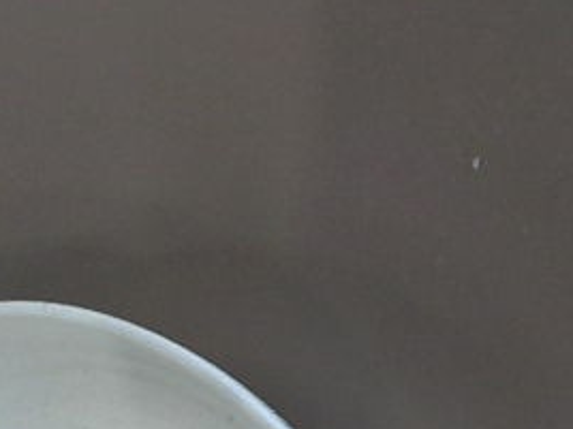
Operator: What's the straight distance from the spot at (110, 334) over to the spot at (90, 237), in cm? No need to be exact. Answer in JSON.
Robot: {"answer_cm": 4}
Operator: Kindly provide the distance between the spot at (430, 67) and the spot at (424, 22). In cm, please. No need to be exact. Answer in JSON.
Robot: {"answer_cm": 1}
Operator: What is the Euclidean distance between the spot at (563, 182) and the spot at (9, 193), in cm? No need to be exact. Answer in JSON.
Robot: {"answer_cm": 15}
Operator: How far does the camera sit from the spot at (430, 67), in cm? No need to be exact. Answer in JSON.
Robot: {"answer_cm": 21}
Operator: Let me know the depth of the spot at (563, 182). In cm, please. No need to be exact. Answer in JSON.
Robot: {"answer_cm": 20}
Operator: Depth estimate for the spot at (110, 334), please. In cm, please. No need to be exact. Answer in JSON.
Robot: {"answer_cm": 22}
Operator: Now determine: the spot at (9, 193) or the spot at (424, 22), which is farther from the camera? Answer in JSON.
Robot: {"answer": "spot at (9, 193)"}
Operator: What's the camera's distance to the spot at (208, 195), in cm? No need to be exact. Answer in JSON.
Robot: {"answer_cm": 24}
